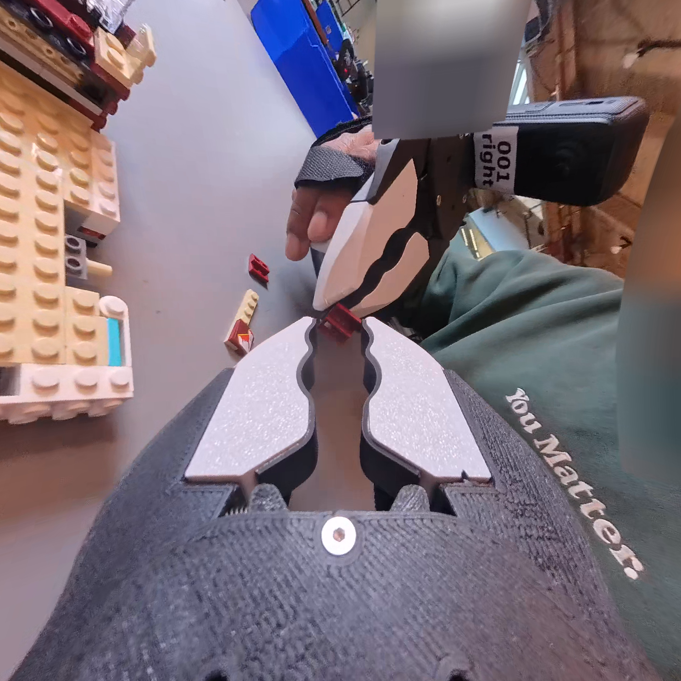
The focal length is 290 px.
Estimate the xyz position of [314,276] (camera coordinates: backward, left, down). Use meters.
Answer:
(-0.295, 0.027, -0.066)

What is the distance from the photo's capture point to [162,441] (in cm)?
7.0

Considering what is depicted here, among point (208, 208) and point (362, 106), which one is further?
point (362, 106)

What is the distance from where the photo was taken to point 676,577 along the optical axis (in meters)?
0.163

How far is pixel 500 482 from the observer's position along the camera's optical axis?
6.2cm

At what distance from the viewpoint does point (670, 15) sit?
2539 mm

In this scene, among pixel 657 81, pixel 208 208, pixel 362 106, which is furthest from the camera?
pixel 657 81

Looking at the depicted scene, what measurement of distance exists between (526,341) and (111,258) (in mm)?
337

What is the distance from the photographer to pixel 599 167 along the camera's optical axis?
0.452ft

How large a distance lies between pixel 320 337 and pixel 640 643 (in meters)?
0.262

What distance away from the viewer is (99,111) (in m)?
0.106

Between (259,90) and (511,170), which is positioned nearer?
(511,170)

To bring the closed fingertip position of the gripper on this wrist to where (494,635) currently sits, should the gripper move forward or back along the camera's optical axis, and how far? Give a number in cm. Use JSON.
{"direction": "back", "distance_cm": 10.5}

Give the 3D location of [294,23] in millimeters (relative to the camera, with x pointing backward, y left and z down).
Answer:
(-535, 86, -593)

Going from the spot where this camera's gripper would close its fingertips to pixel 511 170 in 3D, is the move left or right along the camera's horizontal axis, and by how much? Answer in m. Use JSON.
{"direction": "right", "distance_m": 0.104}

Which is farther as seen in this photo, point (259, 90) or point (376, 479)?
point (259, 90)

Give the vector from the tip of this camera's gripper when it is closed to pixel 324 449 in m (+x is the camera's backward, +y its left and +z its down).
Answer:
(-0.054, 0.011, 0.085)

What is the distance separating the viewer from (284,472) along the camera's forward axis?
69 mm

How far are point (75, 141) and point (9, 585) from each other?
13.4 centimetres

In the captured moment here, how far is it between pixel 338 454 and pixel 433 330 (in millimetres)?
288

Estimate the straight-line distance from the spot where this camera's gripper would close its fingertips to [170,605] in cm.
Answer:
11.6

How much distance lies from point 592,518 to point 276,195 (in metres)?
0.367

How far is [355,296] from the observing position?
0.503 feet

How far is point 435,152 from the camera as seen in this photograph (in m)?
0.158

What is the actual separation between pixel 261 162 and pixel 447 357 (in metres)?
0.284

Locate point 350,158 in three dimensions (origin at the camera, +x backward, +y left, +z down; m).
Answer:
(-0.154, -0.005, -0.098)

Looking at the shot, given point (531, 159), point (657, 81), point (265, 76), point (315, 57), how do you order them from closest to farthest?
1. point (531, 159)
2. point (265, 76)
3. point (315, 57)
4. point (657, 81)
